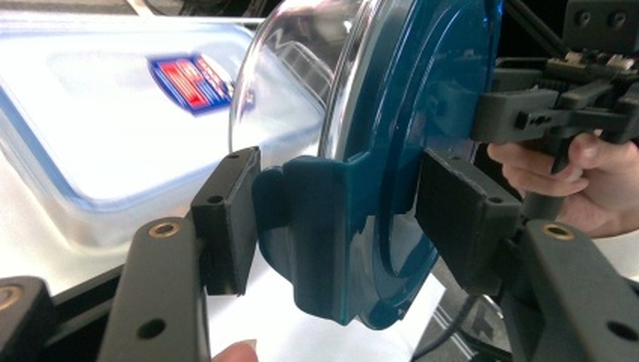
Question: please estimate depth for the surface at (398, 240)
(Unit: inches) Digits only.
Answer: 4.8

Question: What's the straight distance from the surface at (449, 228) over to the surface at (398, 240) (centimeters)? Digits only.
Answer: 2.9

